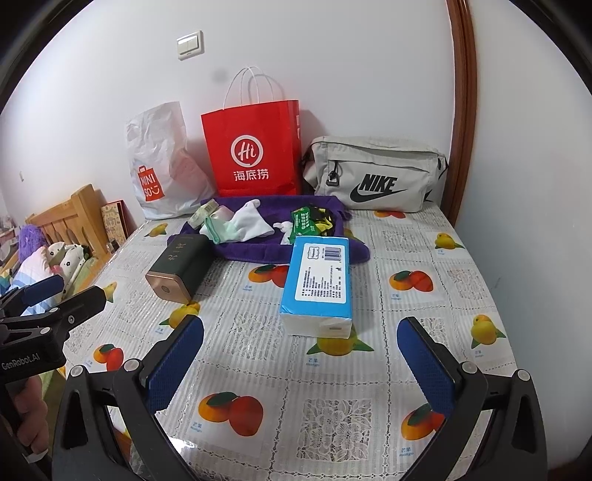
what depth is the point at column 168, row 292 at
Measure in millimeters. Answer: Approx. 342 millimeters.
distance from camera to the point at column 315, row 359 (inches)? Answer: Approx. 10.7 inches.
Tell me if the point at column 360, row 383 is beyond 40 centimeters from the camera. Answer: No.
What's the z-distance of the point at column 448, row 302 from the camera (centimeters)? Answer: Approx. 31.8 centimeters.
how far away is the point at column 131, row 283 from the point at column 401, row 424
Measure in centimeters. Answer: Approx. 54.1 centimeters.
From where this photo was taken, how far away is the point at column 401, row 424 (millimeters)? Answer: Approx. 186 millimeters.
